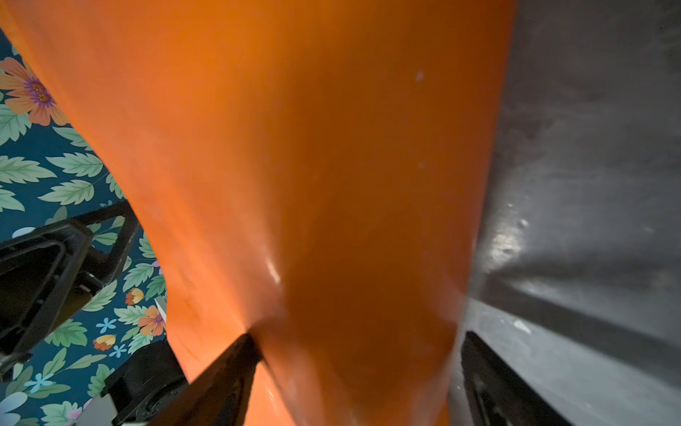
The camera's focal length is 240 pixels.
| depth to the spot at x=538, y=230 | 7.1 centimetres |
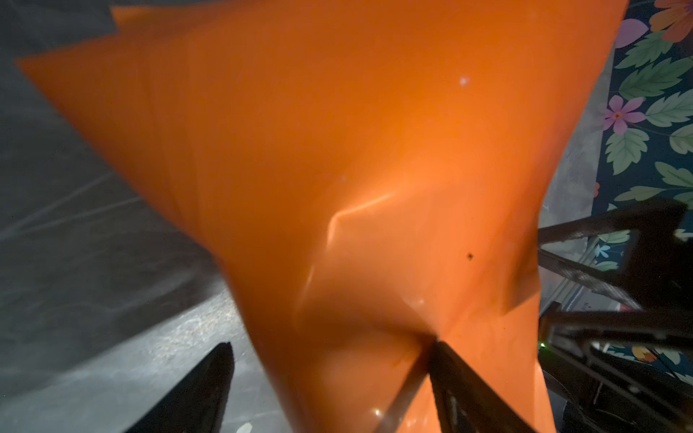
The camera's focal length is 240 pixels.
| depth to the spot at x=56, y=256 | 8.3 centimetres |
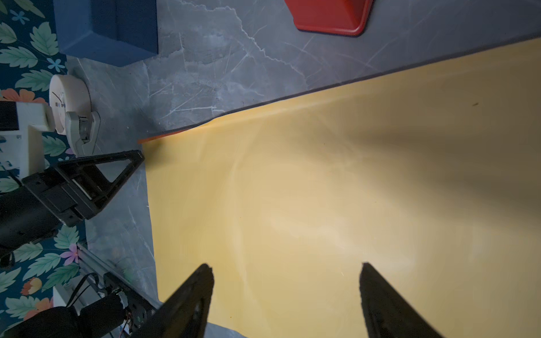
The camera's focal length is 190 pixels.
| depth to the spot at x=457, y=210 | 12.8 centimetres |
